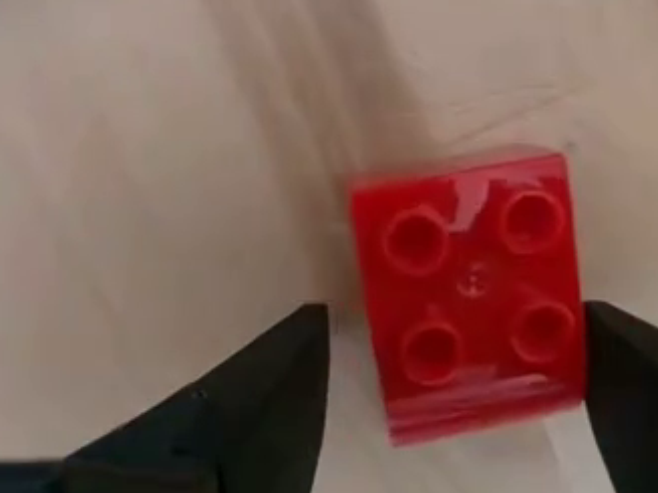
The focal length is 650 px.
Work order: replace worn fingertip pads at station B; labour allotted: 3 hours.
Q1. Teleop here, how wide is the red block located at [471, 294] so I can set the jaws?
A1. About 3.2 centimeters

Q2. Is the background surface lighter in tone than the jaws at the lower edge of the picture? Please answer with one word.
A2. Yes

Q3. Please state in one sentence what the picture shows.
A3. The picture shows a red toy building block with four round, hollow studs positioned between two black gripper jaws above a pale, wood-like surface.

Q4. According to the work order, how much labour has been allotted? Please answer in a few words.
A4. 3 hours

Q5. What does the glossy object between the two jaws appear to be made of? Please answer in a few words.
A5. Hard, shiny plastic

